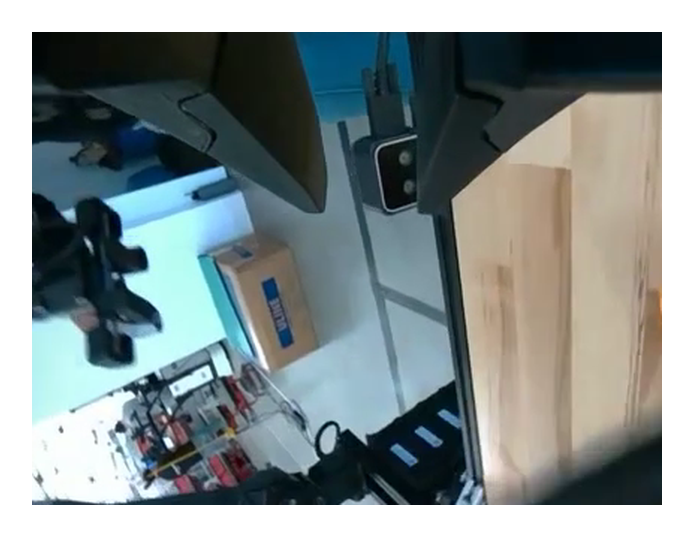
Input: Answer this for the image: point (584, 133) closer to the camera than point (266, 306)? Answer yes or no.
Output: yes
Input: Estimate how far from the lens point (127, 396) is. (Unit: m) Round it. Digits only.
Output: 3.6
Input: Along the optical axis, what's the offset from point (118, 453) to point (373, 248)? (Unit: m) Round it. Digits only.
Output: -1.5
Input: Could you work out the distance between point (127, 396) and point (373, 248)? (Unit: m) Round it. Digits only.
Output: 2.4
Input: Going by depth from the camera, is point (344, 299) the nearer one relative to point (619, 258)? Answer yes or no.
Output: no
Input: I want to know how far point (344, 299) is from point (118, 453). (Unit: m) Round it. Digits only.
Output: 2.2
